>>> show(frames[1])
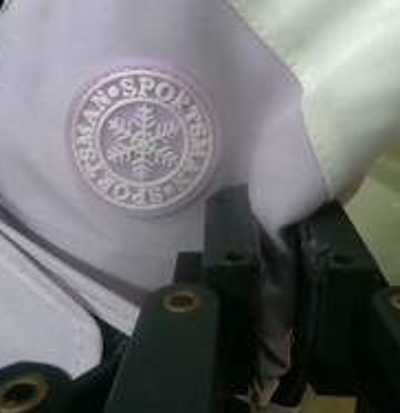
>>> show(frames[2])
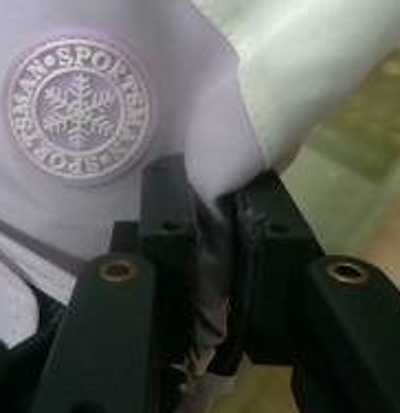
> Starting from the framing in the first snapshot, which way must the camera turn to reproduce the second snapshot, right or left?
right
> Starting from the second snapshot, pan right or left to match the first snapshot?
left
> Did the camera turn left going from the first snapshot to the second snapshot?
no
